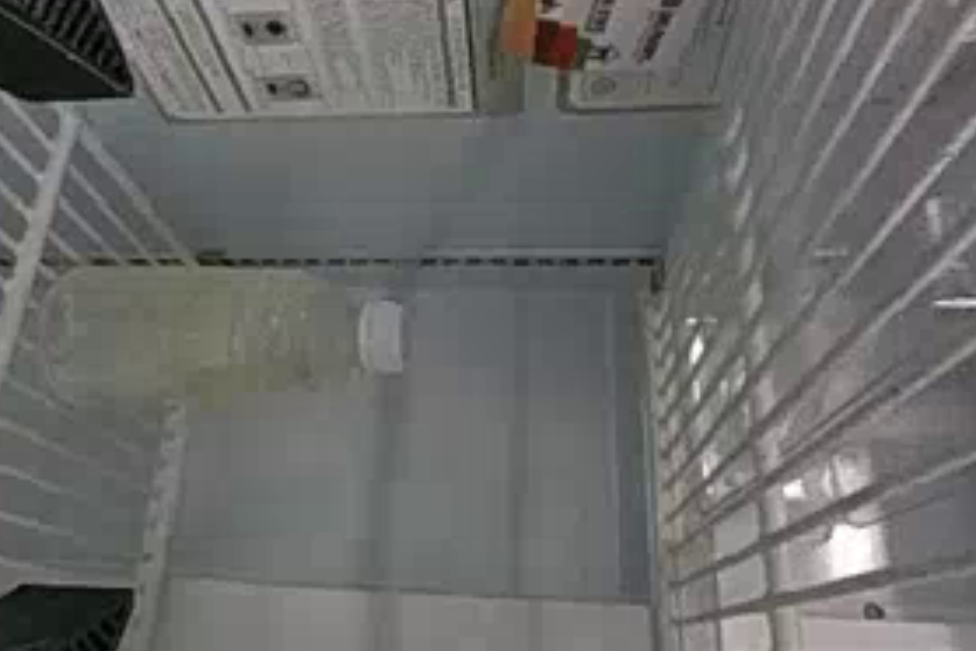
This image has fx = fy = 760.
**If I want to set a napkin beside the white cap at (379, 316) on the side facing the bottle at (211, 334), which side of the white cap at (379, 316) is that in the image, right or left?**
left

**To slide the white cap at (379, 316) horizontally in the image until it touches the bottle at (211, 334), which way does the white cap at (379, 316) move, right or left?**
left

